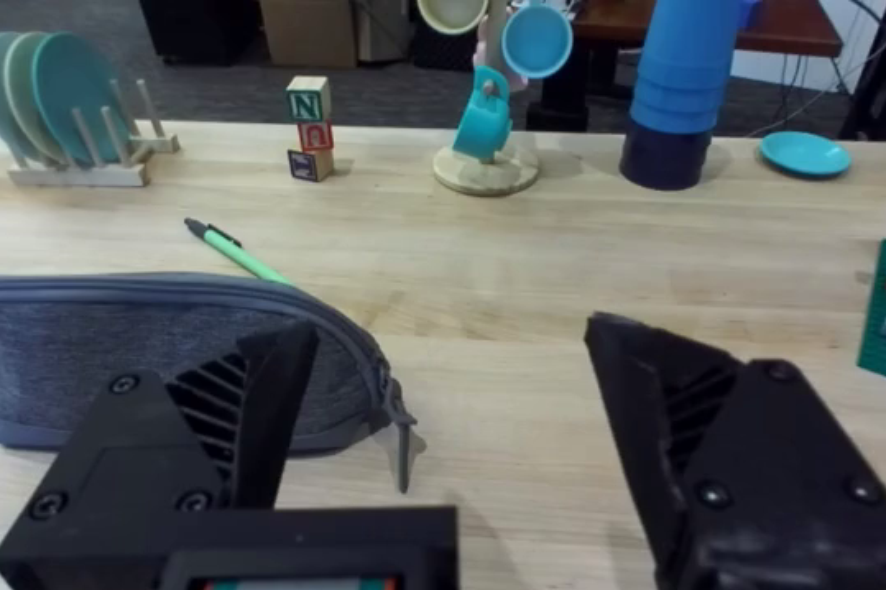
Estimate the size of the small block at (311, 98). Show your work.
Real size ≈ 3.6 cm
Edge pixels: (286, 98), (329, 98)
Apparent size = 329 - 286 = 43 px
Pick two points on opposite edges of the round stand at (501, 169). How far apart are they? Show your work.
Real size ≈ 9.7 cm
Edge pixels: (435, 173), (538, 168)
Apparent size = √((538 - 435)² + (173 - 168)²) = 103 px
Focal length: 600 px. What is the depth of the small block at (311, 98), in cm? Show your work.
Depth = focal length · real size / apparent size = 600 · 3.6 / 43 = 50.2 cm
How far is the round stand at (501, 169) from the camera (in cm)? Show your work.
Depth = focal length · real size / apparent size = 600 · 9.7 / 103 = 56.5 cm
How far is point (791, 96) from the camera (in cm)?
273.2
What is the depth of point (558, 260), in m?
0.467
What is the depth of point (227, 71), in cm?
317.4
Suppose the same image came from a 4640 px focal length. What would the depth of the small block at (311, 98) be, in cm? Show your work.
Depth = focal length · real size / apparent size = 4640 · 3.6 / 43 = 388.5 cm
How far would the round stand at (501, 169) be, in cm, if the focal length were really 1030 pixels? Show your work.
Depth = focal length · real size / apparent size = 1030 · 9.7 / 103 = 97.0 cm
